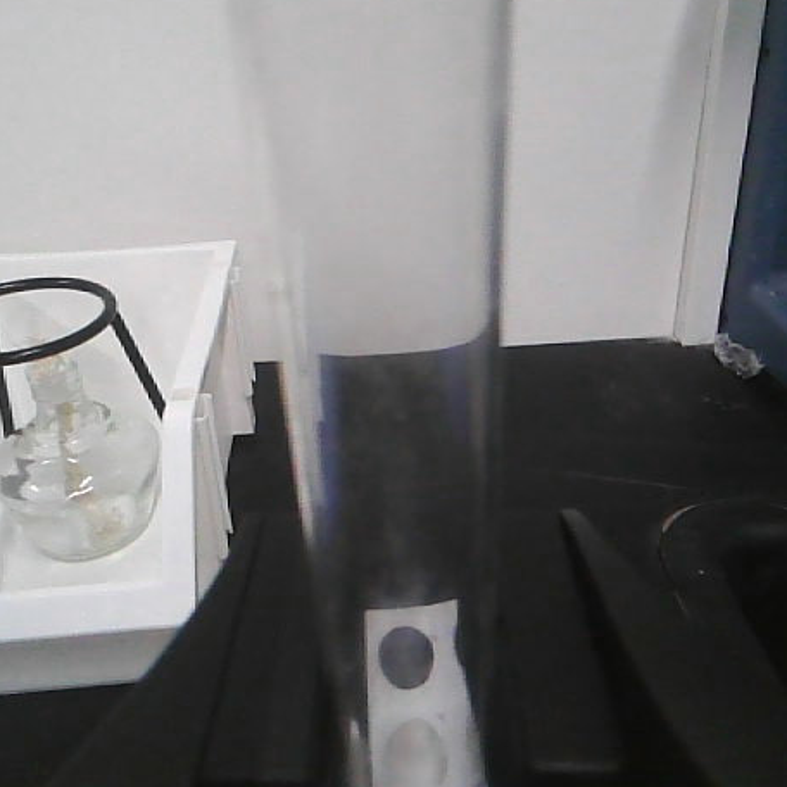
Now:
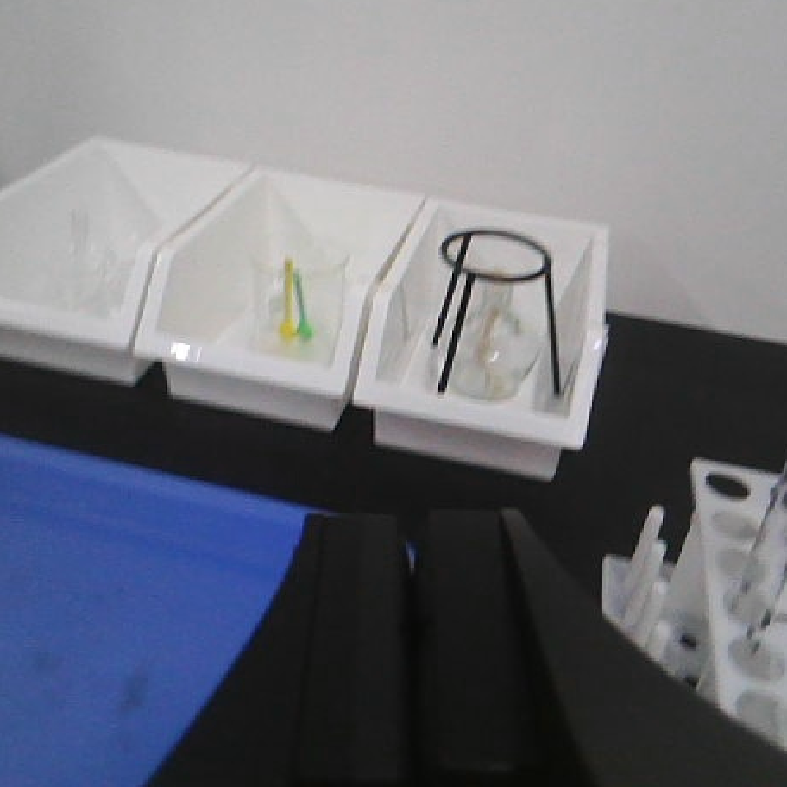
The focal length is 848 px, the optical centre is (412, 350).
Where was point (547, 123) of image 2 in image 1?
[119, 115]
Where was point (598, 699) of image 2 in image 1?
on the gripper
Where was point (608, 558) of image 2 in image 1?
out of view
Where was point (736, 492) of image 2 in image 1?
[424, 663]
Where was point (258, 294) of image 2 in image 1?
out of view
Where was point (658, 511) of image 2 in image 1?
hidden
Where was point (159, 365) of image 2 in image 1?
out of view
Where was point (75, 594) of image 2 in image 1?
out of view
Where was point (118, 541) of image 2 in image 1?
out of view
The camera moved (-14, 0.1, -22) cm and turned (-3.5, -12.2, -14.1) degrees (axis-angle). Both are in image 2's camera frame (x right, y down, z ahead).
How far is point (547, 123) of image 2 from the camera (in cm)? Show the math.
In image 1: (119, 115)
Lens distortion: small
Corrected for the turn = (119, 115) rotated by (3.5, 12.2, 14.1) degrees = (374, 28)
Shift in x = 374 - 547 = -173 px
Pixels from centre = 374 - 412 = -38 px
Depth = (focal length · move right - pixels from centre · move ahead) / shift = (848 · (-14) - (-38) · (-22)) / (-173) = (-11872 - 836) / (-173) = -12708 / (-173) = 73.5 cm
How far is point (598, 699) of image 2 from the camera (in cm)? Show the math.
In image 1: it moves with the camera, so can't triangulate
Depth ≈ 7.4 cm
